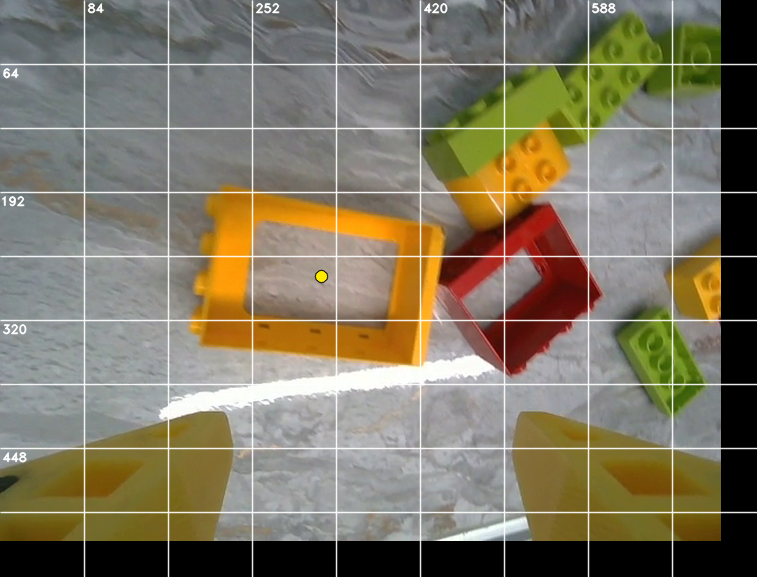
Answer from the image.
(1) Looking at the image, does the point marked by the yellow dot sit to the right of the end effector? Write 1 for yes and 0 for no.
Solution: 0
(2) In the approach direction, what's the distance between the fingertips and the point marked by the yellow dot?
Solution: 12.5 cm
